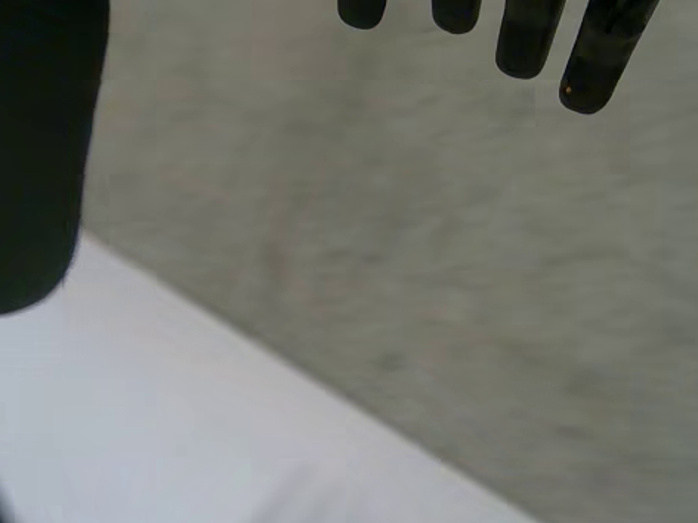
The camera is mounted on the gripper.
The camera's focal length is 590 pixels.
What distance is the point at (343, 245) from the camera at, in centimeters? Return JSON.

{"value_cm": 69.0}

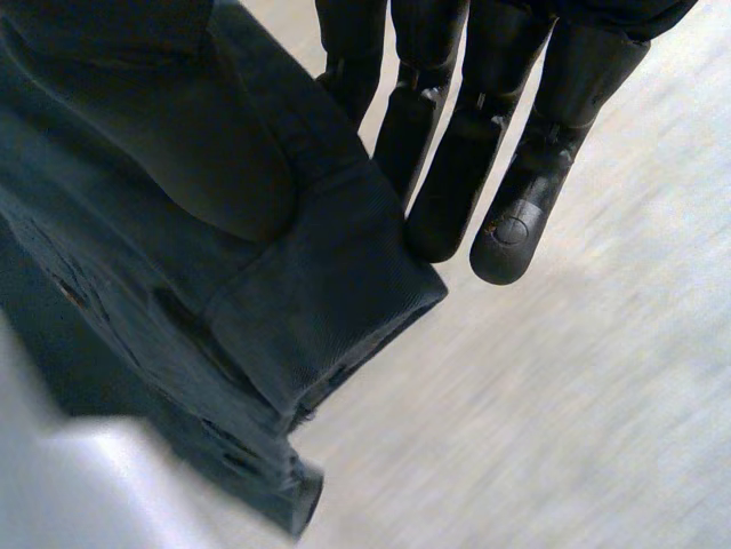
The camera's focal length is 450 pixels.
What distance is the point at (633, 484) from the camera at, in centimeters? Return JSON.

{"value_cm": 53.0}

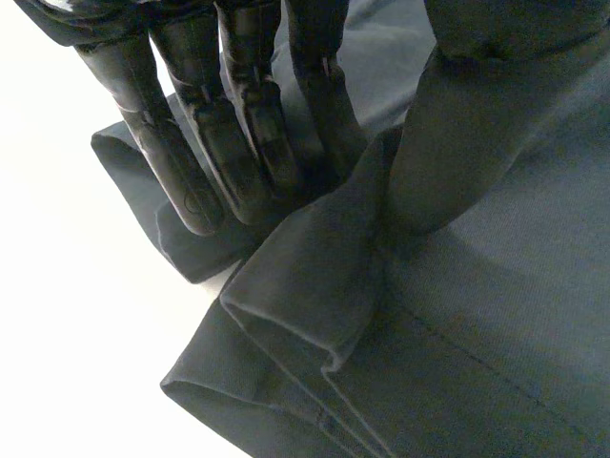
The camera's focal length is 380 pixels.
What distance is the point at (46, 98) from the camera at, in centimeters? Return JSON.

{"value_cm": 58.2}

